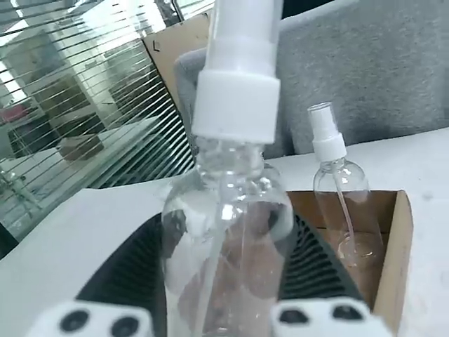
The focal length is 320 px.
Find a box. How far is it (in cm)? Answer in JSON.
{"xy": [381, 286], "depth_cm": 20.5}
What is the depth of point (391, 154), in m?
0.389
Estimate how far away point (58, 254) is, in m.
0.484
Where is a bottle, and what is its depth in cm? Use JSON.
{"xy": [340, 182], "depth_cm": 24.2}
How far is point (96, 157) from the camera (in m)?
0.897
